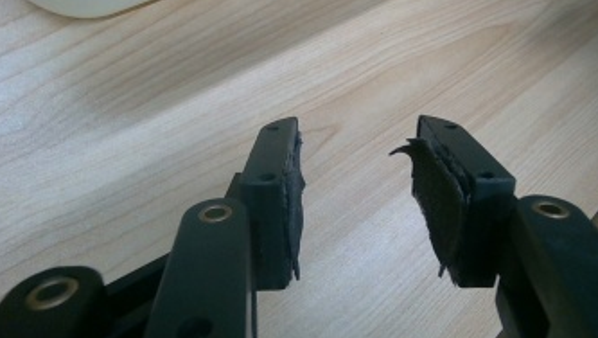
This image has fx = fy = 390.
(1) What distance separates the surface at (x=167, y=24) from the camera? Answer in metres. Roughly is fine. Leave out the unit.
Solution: 0.17
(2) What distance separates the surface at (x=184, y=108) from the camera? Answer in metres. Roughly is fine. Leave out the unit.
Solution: 0.16
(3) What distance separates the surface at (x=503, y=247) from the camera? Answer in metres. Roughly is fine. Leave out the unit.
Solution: 0.08
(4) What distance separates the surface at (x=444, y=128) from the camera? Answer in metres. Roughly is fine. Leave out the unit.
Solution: 0.10
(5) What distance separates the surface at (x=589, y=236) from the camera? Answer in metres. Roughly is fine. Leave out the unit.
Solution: 0.06
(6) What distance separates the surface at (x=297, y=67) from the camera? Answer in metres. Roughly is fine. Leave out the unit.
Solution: 0.18
